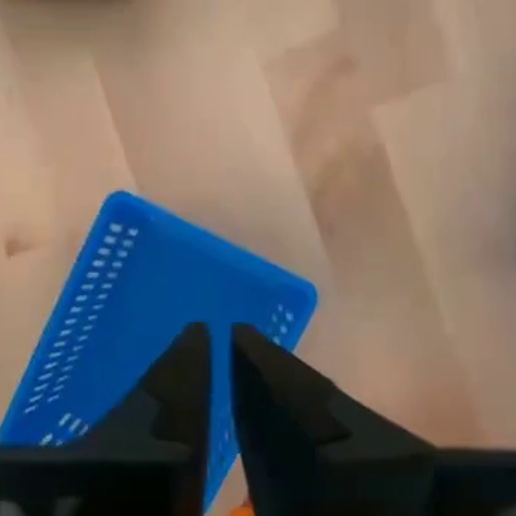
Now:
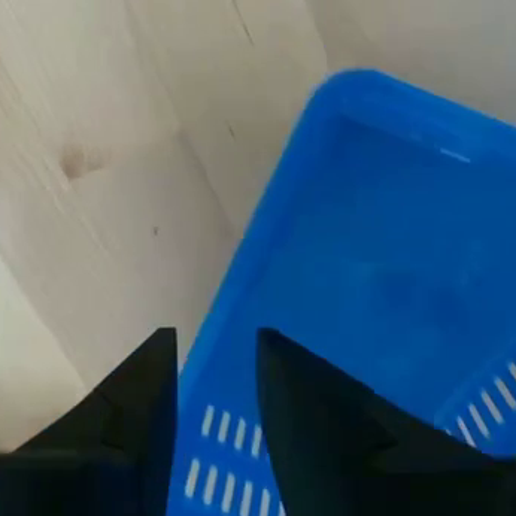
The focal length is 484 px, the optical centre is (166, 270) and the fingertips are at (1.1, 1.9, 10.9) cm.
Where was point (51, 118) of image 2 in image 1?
[2, 215]
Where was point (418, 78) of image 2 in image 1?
[175, 201]
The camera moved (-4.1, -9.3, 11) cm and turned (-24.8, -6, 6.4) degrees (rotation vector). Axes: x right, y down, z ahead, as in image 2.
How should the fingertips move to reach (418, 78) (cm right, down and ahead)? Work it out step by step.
In image 1: (175, 201)
Lens distortion: small
With the camera's turn undone = (175, 201) rotated by (24.8, 6, -6.4) degrees = (210, -48)
Shift in x = 210 - 418 = -208 px
Pixels from centre = 210 - 166 = 44 px
Depth = (focal length * move right - pixels from centre * move ahead) / shift = (484 * (-4.1) - 44 * 11) / (-208) = (-1984.4 - 484) / (-208) = -2468.4 / (-208) = 11.9 cm
Right of the camera = (x - centre x) * depth / focal length = (418 - 166) * 11.9 / 484 = 6.2 cm
Down from the camera = (y - centre y) * depth / focal length = (78 - 270) * 11.9 / 484 = -4.7 cm
Offset = (right, down, depth) - fingertips = (6.2, -4.7, 11.9) - (1.1, 1.9, 10.9) = (5.1, -6.6, 1.0) cm
Would the fingertips close on that exact spot? no
